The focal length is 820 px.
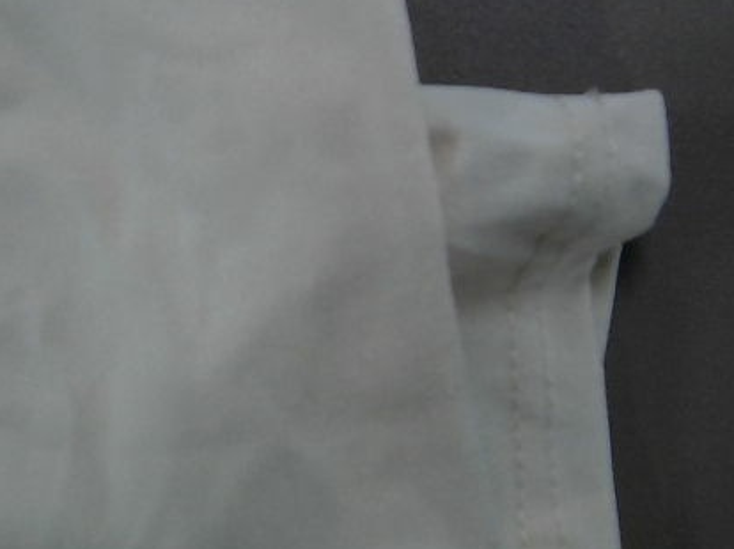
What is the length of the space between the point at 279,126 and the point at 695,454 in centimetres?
9.6

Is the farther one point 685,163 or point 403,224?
point 685,163

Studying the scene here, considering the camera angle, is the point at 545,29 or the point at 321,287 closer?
the point at 321,287

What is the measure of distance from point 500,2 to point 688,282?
0.06 m

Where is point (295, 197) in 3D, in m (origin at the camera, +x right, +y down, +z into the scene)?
(-0.011, -0.012, 0.128)

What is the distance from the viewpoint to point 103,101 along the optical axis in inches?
5.50

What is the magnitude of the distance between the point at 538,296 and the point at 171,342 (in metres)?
0.06

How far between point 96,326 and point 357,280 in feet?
0.15

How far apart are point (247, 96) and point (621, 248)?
7.1cm

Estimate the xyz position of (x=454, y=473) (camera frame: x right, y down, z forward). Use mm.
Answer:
(14, 31, 130)

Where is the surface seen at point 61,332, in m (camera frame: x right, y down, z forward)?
(-0.053, 0.010, 0.142)

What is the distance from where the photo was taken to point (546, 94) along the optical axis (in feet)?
0.49

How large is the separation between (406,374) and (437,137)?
1.48 inches

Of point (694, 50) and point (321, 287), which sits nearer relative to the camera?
point (321, 287)

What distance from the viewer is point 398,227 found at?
0.416 ft

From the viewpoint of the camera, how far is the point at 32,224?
0.471 feet

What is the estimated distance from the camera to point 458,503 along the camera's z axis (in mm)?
130

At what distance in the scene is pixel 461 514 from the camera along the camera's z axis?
0.13 meters

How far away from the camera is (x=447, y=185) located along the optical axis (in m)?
0.13

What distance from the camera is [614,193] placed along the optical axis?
0.430 feet

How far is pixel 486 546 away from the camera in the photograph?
13.2 centimetres
